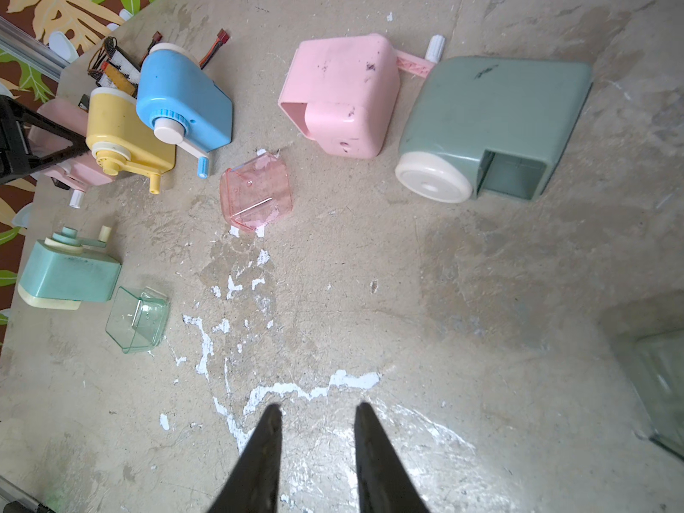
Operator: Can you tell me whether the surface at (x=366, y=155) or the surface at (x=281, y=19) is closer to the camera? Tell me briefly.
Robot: The surface at (x=366, y=155), it seems.
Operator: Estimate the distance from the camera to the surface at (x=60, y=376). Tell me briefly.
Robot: Its depth is about 368 mm.
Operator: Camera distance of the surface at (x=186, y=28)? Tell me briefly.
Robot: Approximately 394 mm.
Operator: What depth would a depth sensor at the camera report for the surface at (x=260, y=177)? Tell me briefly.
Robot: Looks like 275 mm.
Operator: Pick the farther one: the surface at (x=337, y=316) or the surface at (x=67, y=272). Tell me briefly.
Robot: The surface at (x=67, y=272), by depth.
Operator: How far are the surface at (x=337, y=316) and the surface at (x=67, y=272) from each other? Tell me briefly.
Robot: Somewhere around 319 mm.
